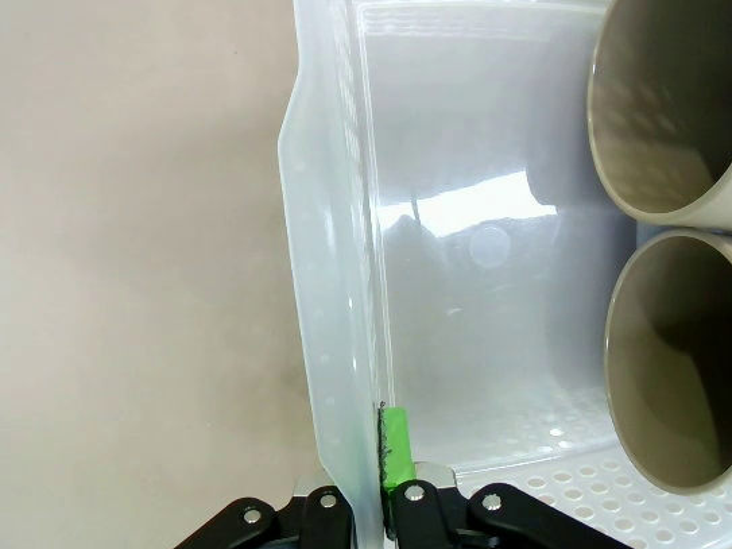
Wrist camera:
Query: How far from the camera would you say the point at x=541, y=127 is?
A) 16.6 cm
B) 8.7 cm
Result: A
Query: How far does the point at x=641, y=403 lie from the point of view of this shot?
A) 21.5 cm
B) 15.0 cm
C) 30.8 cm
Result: B
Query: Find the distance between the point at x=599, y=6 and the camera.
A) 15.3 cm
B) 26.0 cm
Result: A
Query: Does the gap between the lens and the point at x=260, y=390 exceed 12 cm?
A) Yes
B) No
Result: A
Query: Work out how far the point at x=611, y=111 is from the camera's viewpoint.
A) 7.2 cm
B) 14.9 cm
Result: B
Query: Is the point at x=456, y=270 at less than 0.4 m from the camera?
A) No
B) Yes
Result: B
